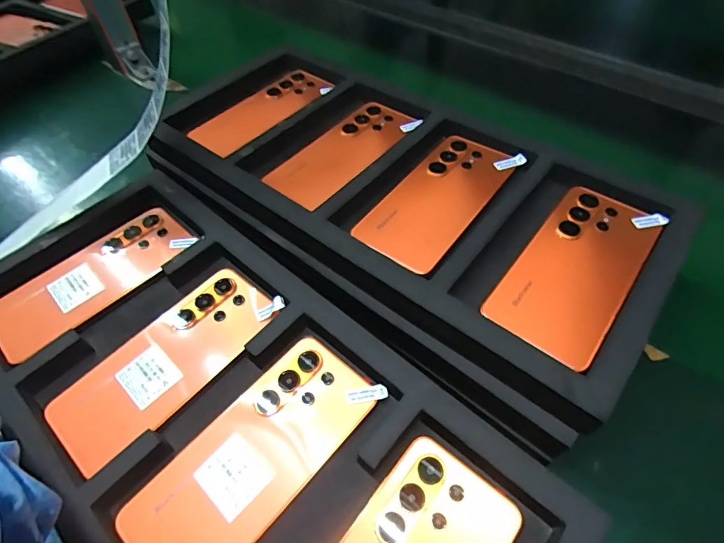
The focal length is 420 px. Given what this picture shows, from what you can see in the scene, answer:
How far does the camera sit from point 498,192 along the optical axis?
375 millimetres

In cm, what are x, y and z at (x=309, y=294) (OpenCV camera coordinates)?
(-4.2, 1.9, 33.6)

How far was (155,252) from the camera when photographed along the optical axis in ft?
1.295

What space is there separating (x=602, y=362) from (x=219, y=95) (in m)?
0.446

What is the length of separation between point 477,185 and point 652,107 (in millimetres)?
443

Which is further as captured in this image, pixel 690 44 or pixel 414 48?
pixel 690 44

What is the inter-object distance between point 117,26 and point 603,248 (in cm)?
71.7

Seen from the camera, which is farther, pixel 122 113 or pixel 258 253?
pixel 122 113

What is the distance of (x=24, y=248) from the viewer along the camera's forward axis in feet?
1.257

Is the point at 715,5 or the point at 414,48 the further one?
the point at 715,5

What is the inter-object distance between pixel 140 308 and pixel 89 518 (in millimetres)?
169

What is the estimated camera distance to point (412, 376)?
0.962 feet

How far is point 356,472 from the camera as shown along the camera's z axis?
277mm

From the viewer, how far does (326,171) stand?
420 millimetres

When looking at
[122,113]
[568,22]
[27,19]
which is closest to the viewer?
[122,113]

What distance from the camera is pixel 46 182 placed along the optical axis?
1.746ft

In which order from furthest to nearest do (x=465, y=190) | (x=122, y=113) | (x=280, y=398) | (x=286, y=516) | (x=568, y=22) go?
(x=568, y=22) > (x=122, y=113) > (x=465, y=190) > (x=280, y=398) > (x=286, y=516)

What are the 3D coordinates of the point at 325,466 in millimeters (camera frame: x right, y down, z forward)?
(-24, 129, 278)

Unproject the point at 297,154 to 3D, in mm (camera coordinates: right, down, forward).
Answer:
(-63, -114, 413)

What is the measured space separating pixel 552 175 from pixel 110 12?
0.661m

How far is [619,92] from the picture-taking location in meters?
0.644

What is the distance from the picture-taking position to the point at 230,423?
29.1 centimetres

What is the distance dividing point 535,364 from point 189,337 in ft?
0.849
